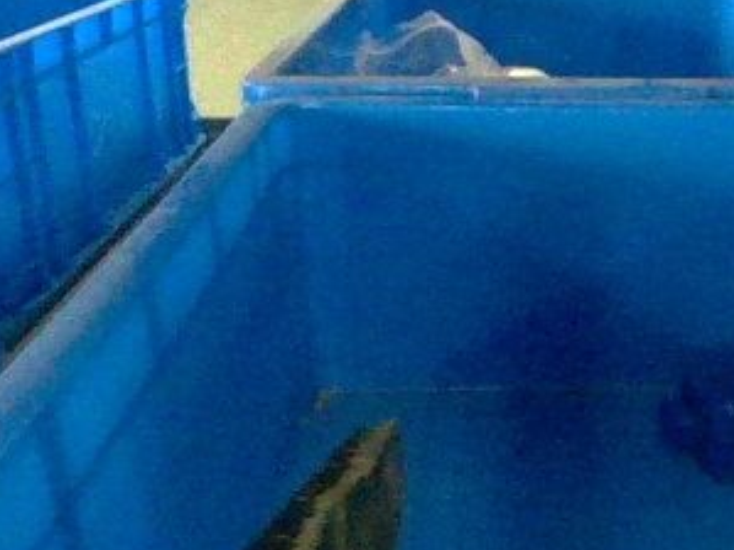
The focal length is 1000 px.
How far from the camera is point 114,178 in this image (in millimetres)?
789

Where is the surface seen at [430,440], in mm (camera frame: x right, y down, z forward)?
(32, 81, 490)

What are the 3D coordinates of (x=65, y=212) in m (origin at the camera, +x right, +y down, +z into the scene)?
(-0.198, -0.043, 0.709)

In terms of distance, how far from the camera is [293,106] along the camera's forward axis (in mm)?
481

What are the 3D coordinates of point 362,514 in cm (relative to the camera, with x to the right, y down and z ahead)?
(0.0, 2.2, 9.2)

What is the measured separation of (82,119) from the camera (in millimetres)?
728

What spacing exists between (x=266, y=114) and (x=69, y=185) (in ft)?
0.957

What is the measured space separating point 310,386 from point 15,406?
0.288 m

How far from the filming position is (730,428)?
0.424 m

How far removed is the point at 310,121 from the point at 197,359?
16.7cm

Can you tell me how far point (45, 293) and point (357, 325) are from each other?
25.5 centimetres

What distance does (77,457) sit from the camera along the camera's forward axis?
0.855 ft

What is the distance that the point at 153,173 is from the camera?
86.2 centimetres

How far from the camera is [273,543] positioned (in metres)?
0.084

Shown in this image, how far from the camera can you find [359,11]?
0.791 meters

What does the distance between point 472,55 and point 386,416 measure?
1.001 feet

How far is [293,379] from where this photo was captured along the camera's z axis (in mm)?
489
